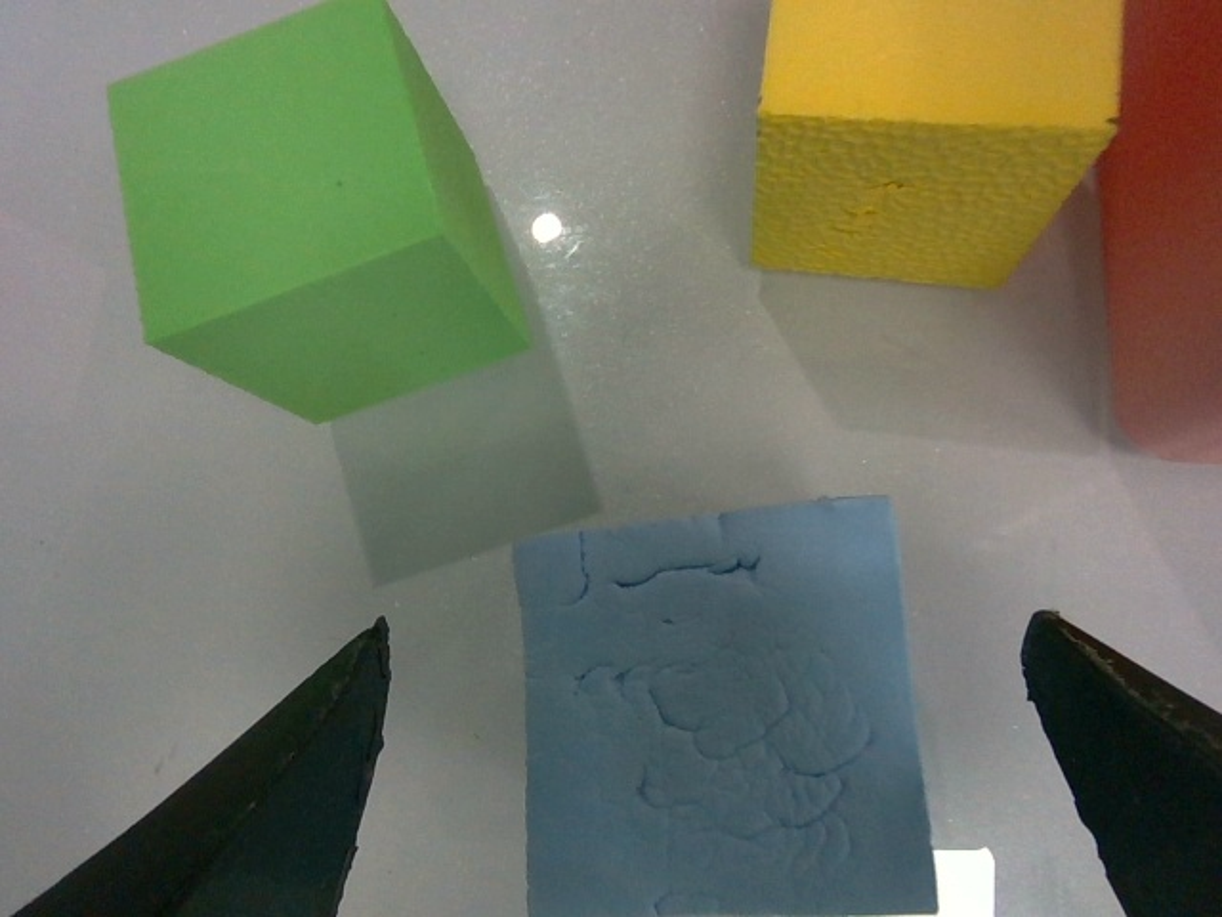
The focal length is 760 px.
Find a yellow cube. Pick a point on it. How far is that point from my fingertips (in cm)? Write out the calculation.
Where the fingertips would meet: at (671, 638), depth ≈ 10.0 cm
Yellow cube: at (936, 134), depth ≈ 13.5 cm
Ahead = object depth - fingertip depth = 13.5 - 10.0 = 3.5 cm
Right of the fingertips ≈ 5.0 cm
Down from the fingertips ≈ -8.2 cm
Total distance = sqrt(ahead^2 + right^2 + down^2) = sqrt(3.5^2 + 5.0^2 + (-8.2)^2) = 10.2 cm
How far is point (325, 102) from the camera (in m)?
0.149
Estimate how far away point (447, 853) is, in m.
0.185
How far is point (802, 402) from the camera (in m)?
0.193
